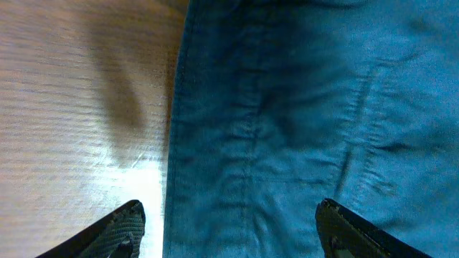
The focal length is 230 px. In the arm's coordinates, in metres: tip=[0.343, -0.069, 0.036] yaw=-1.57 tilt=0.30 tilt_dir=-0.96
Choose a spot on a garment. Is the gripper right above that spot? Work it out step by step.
Garment: pixel (316, 104)
Going straight down, the gripper lands at: (211, 165)
Offset right in the image ≈ 0.064 m
Offset up in the image ≈ 0.034 m
Image right, in the arm's axes = (cos(yaw), sin(yaw)) = (cos(-1.57), sin(-1.57)) = (0.001, -1.000)
Image up, in the arm's axes = (-sin(yaw), cos(yaw)) = (1.000, 0.001)
Move = offset right × image right + offset up × image up = 0.064 × (0.001, -1.000) + 0.034 × (1.000, 0.001) = (0.034, -0.064) m
New position = tip + move = (0.343, -0.069) + (0.034, -0.064) = (0.377, -0.133) m
Distance to move = √(0.034² + (-0.064)²) = 0.072 m
Lined up (within 0.02 m)? 0.072 ≥ 0.02, so no
